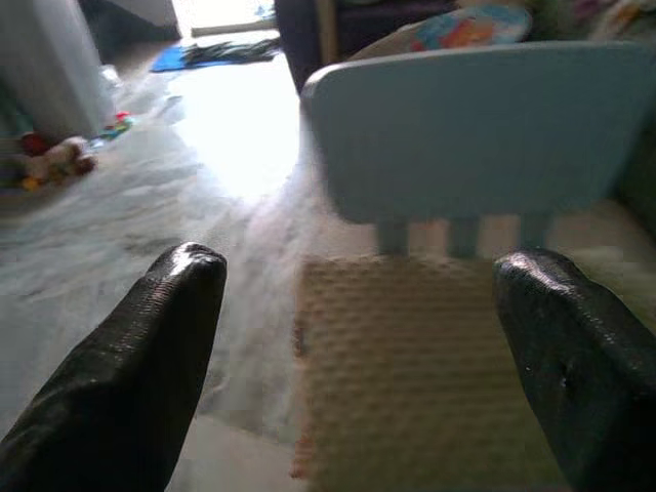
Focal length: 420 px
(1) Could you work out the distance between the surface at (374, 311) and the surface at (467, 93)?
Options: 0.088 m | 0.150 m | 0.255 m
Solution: 0.255 m
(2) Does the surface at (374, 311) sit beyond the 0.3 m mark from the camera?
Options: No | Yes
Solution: Yes
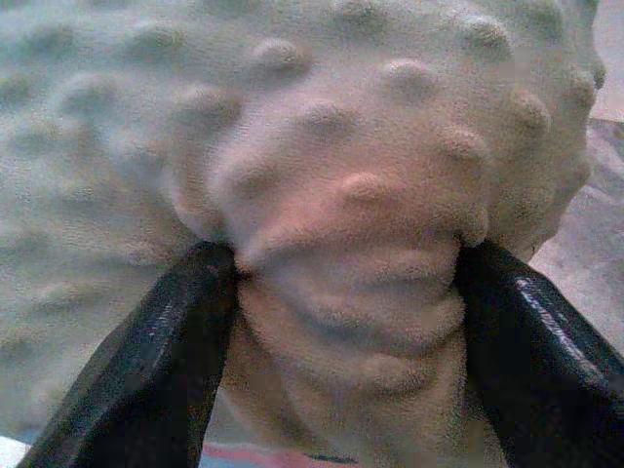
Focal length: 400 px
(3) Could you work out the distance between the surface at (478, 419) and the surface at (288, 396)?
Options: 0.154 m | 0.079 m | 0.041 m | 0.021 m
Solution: 0.041 m
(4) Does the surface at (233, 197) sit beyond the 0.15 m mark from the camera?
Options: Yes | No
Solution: No
